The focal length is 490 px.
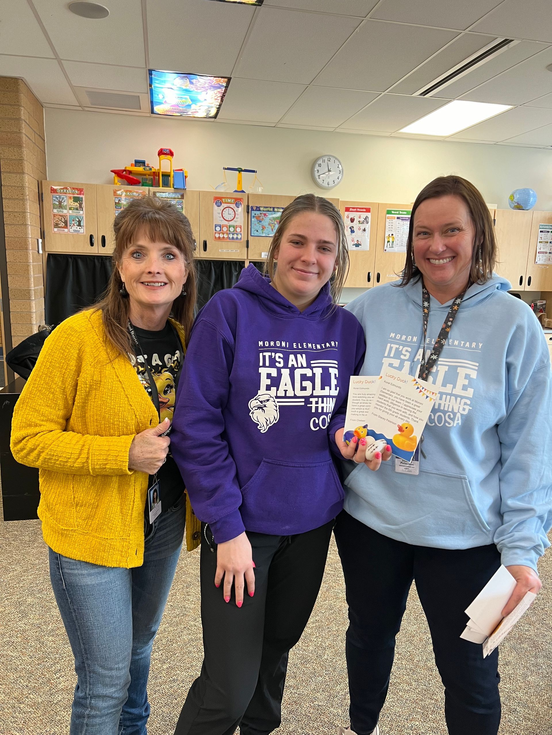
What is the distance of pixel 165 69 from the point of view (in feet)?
11.9

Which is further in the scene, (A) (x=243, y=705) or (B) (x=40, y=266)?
(B) (x=40, y=266)

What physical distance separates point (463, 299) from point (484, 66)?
314cm

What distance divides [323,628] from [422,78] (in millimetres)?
3780

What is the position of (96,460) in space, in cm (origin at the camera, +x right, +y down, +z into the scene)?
(-39, 20, 108)

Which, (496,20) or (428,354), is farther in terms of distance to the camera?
(496,20)

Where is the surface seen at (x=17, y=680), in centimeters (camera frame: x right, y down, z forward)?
(-96, 117, 184)

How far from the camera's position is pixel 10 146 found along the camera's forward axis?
12.8ft

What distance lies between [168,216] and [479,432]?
0.95 metres

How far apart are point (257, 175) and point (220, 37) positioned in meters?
2.00

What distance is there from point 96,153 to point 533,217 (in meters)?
4.63

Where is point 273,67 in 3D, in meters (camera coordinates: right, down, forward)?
(-0.02, -2.15, 3.54)

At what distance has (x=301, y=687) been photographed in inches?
73.1

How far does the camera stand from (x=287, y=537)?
125 centimetres

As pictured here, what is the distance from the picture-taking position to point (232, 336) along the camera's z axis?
121 centimetres

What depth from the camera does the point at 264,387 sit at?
3.94ft

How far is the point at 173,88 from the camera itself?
403 cm

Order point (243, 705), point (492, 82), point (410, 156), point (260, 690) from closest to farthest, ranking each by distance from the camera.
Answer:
point (243, 705), point (260, 690), point (492, 82), point (410, 156)

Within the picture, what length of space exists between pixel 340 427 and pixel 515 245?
511 cm

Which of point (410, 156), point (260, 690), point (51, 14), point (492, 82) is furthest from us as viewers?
point (410, 156)

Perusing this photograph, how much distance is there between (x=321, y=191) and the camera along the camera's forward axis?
5316mm

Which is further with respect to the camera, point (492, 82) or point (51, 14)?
point (492, 82)

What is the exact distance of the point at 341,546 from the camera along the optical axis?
143 cm
